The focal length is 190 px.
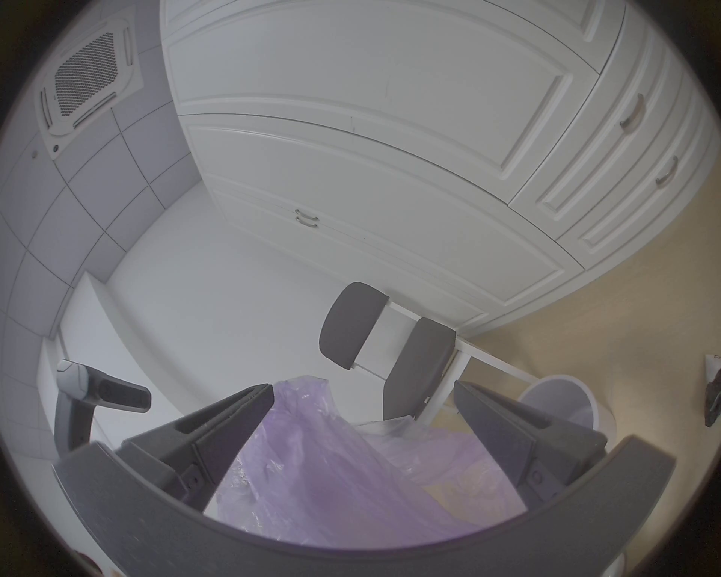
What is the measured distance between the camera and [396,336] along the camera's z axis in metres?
1.240

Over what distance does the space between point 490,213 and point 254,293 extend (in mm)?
1309

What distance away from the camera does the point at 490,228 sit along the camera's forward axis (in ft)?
1.564

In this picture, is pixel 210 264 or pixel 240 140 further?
pixel 210 264

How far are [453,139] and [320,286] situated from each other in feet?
3.574

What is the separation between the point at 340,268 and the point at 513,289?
2.629 ft

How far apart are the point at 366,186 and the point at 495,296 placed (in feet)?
2.116

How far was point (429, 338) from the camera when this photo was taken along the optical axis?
0.589 metres

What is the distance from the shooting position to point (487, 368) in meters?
0.790

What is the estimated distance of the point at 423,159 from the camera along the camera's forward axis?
0.413 meters

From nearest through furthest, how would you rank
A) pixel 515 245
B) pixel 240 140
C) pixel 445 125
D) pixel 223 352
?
1. pixel 445 125
2. pixel 515 245
3. pixel 240 140
4. pixel 223 352

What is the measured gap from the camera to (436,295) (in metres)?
0.858

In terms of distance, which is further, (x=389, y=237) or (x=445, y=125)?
(x=389, y=237)

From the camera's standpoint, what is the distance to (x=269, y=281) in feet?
4.045

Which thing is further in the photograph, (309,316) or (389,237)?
(309,316)

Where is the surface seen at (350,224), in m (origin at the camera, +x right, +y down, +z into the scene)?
(-0.038, -0.248, 0.716)

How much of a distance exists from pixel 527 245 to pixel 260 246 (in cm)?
152.4

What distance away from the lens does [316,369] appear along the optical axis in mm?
1075

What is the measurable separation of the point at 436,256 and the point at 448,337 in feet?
1.026

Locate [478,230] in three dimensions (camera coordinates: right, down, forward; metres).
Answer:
(0.348, -0.174, 0.501)

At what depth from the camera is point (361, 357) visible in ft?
3.767

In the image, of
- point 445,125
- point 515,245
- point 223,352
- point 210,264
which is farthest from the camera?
point 210,264

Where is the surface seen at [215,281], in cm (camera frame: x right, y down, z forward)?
(-102.4, -5.5, 117.3)
